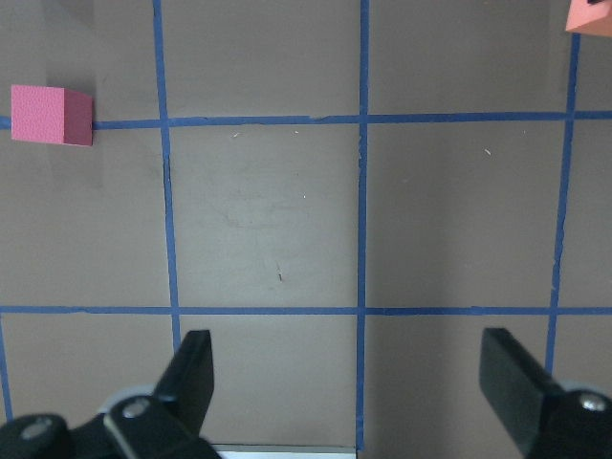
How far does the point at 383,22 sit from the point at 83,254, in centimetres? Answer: ~46.6cm
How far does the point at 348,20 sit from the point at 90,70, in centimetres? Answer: ~31.2cm
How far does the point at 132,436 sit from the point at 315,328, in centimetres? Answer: ~49.5cm
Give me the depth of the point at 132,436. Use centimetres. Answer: ~8.9cm
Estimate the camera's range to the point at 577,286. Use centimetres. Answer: ~55.4cm
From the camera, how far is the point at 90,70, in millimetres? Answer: ~534mm
